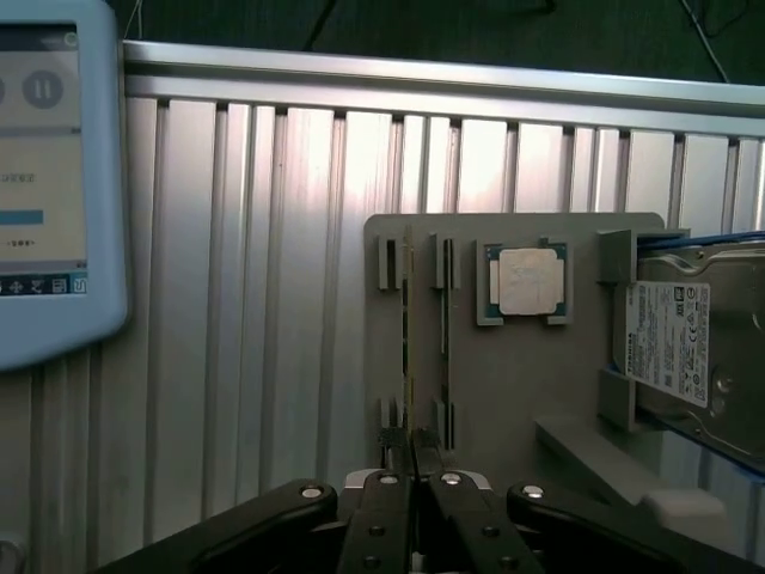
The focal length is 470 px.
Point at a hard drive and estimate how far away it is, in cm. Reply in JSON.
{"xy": [681, 348], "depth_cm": 24.7}
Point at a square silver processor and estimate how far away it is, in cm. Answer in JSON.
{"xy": [526, 284], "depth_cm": 30.8}
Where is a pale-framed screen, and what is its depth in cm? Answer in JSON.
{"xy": [47, 179], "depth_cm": 28.7}
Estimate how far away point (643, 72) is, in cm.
116.2
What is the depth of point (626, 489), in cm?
21.6
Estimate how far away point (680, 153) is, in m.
0.333
